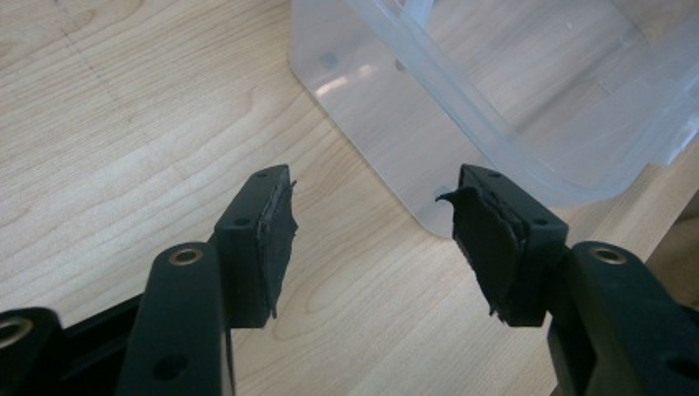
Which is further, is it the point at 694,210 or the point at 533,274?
the point at 694,210

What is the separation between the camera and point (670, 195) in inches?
10.99

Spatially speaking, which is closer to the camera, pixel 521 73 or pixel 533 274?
pixel 533 274

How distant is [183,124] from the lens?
0.692ft

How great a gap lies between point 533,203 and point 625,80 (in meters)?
0.31

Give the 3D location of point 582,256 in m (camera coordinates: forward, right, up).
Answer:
(0.070, 0.046, -0.012)

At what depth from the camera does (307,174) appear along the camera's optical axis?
21.8 centimetres

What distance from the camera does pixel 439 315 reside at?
209 millimetres

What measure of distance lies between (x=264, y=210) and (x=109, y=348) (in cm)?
4.0

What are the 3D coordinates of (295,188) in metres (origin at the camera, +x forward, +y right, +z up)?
(0.214, -0.031, 0.005)

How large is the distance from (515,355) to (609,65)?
0.26 m

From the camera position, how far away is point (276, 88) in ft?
0.76

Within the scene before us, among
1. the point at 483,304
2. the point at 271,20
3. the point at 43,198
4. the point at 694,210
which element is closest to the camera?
the point at 43,198

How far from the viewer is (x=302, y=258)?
202mm

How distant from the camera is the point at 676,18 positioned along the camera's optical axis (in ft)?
1.15

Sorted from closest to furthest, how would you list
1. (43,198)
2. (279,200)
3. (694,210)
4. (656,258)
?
(279,200) → (43,198) → (656,258) → (694,210)

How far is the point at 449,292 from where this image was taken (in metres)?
0.21

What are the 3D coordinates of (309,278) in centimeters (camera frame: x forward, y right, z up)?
(20.0, -2.2, -4.5)

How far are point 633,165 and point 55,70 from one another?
0.29 metres

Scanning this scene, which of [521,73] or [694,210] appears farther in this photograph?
[694,210]

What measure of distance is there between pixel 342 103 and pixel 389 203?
72 mm

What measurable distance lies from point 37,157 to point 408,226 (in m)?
0.21

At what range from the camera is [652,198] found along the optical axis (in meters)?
0.27
